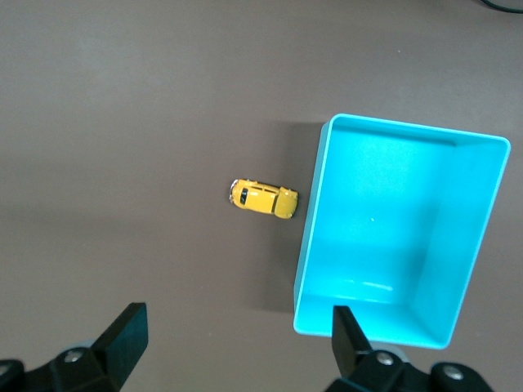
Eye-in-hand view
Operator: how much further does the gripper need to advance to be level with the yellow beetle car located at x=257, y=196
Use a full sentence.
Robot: The approach-axis offset between the TCP and the yellow beetle car located at x=257, y=196 is 33.6 cm.
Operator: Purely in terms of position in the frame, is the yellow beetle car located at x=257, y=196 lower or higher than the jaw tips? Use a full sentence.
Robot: The yellow beetle car located at x=257, y=196 is higher in the frame.
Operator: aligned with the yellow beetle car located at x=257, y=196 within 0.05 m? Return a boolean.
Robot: True
